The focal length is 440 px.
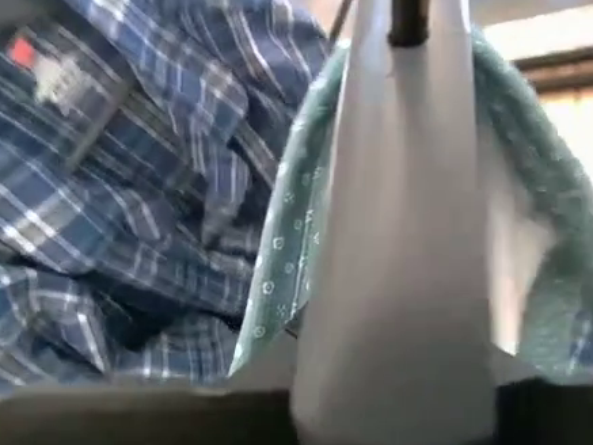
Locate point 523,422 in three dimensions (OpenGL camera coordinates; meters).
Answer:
(0.021, -0.018, -0.039)

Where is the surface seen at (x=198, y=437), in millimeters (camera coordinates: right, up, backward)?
(-8, -17, -36)

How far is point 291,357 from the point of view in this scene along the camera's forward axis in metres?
0.064

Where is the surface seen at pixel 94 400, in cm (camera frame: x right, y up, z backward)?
(-1.6, -1.4, -3.5)

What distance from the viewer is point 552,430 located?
0.115 feet

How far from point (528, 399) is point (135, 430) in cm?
3.4

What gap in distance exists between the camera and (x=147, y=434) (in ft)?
0.119

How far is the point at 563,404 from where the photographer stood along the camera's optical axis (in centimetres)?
3.4

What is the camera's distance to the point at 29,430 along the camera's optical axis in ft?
0.120

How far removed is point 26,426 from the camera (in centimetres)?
3.6

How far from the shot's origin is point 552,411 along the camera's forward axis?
0.035 metres

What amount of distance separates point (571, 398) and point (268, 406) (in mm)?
24

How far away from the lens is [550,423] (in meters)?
0.035

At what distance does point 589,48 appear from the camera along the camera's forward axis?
2.055 ft
